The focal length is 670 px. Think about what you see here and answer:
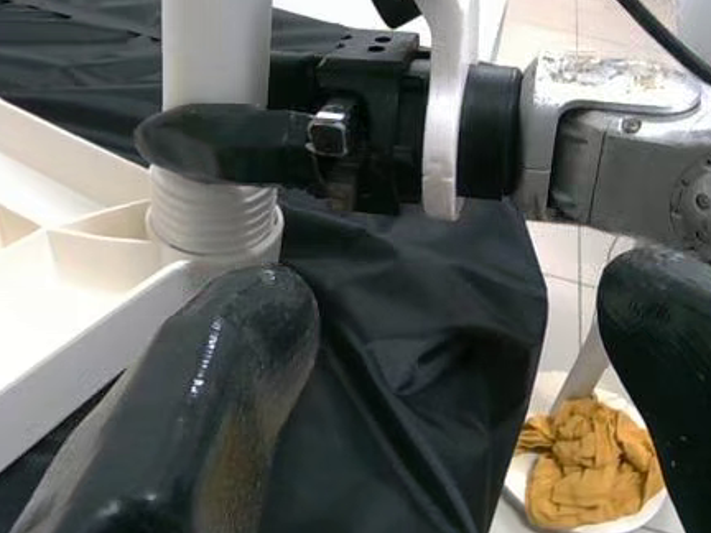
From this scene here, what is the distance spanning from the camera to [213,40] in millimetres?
214

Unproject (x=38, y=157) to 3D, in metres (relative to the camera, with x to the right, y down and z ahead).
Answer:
(-0.148, -0.052, 0.320)

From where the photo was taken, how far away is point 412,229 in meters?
0.319

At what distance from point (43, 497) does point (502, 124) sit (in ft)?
0.589

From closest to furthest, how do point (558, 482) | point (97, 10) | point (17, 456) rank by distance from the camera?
point (17, 456) → point (97, 10) → point (558, 482)

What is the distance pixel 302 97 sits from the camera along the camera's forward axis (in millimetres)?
237

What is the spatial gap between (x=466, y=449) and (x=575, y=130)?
11.3cm

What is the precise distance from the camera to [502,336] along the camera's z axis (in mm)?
266

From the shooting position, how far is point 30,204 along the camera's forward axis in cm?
30.4

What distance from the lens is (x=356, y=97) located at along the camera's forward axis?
0.217 m

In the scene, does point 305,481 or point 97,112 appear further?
point 97,112

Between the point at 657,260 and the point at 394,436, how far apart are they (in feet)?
0.502

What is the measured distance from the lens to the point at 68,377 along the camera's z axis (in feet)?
0.707

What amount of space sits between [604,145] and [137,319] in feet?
0.544

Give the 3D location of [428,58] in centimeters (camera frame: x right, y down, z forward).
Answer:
(2.6, -7.2, 22.5)

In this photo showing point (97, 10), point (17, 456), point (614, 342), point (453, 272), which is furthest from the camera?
point (97, 10)

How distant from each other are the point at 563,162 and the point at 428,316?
0.086 metres

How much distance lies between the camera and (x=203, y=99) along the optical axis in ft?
0.743

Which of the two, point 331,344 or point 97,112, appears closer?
point 331,344

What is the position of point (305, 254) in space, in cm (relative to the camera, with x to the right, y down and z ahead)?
(-2.1, -0.6, 29.2)

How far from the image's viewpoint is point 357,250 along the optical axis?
297 millimetres

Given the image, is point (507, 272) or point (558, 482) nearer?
point (507, 272)

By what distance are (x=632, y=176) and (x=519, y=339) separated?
3.57 inches
